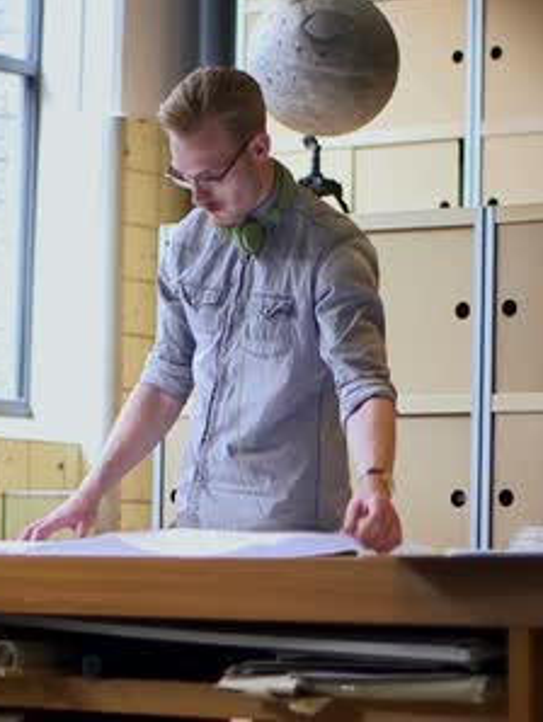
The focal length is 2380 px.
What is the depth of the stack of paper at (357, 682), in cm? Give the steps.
Edges: (222, 675), (494, 686)
Real size ≈ 27.5 cm
Apparent size = √((494 − 222)² + (686 − 675)²) = 272 px
Distance from the camera = focal length × real size / apparent size = 2380 × 27.5 / 272 = 240.6 cm
